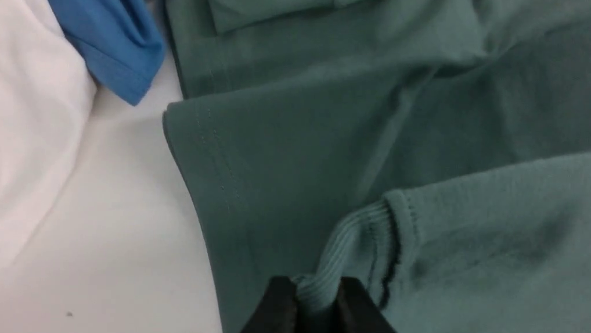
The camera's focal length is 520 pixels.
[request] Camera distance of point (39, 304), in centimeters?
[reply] 27.0
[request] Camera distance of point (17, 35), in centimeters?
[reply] 23.5
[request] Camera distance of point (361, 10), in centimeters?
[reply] 22.5
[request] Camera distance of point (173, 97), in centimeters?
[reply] 25.8
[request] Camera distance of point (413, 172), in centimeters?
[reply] 21.0
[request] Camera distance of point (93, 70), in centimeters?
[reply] 24.9
